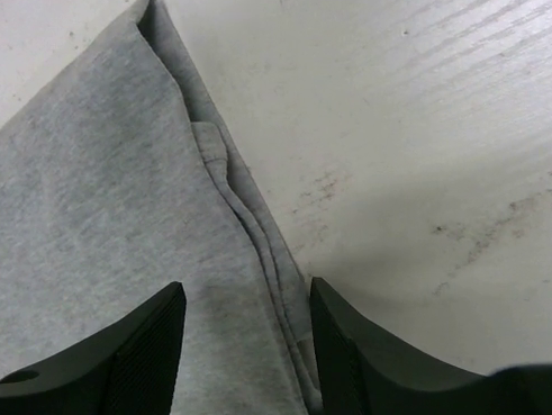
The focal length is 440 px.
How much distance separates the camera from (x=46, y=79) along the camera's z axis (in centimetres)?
19.5

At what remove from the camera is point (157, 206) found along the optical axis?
177 millimetres

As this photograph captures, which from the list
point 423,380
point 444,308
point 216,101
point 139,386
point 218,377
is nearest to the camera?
point 423,380

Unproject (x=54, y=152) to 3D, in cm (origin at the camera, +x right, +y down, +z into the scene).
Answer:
(-10.1, -2.5, 19.9)

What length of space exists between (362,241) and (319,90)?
0.05 m

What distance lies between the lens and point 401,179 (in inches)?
5.15

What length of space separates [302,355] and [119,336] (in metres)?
0.08

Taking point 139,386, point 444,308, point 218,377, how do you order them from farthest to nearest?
1. point 218,377
2. point 444,308
3. point 139,386

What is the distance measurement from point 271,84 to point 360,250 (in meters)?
0.06

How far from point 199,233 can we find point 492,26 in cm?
11.5

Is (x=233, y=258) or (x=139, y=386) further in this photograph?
(x=233, y=258)

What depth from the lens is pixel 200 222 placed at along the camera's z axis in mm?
168

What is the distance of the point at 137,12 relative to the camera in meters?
0.16

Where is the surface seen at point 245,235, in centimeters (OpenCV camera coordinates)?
(-1.1, 1.0, 16.0)

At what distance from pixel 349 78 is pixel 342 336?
0.08 meters

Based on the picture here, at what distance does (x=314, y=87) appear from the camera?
138 millimetres

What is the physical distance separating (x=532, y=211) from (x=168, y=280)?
13.3 cm

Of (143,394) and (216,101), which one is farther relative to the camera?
(216,101)

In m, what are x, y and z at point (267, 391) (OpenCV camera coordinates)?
(-0.003, 0.072, 0.168)

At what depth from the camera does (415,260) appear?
0.13 m

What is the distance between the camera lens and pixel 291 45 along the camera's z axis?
0.456 ft

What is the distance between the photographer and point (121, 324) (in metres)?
0.10

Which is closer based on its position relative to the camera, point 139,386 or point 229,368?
point 139,386
